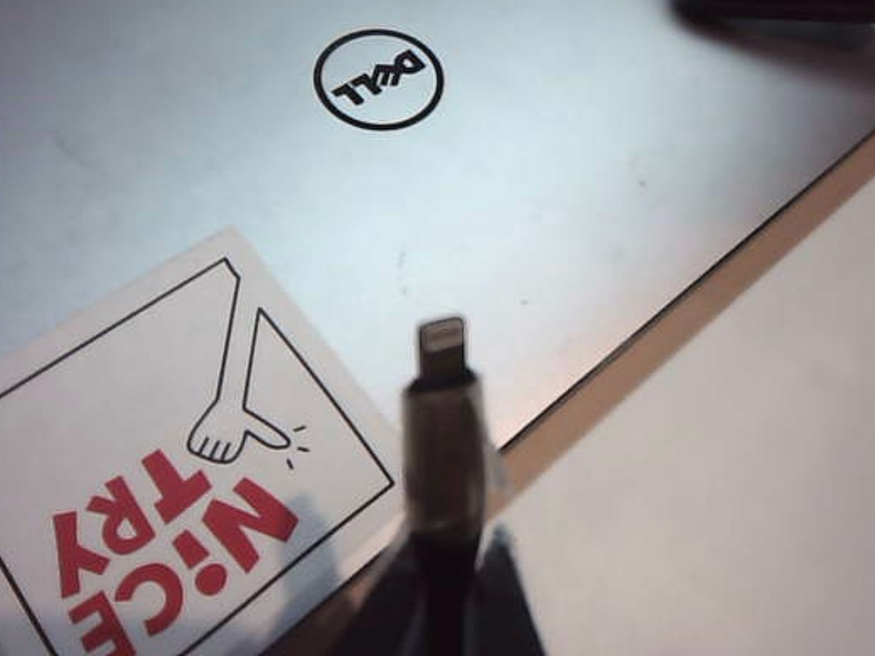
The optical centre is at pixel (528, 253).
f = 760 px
Operator: Could you work out the 3D offset from the gripper's fingertips to the sticker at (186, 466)? Three numbers please, in inches, along the camera axes: x forward, y left, z up.
Robot: (3.5, 2.8, -0.5)
Operator: Identify the silver Dell laptop and give its position relative to the camera as x, y, z in inches, using the axes x forward, y left, z up.
Robot: (9.7, 1.4, 2.4)
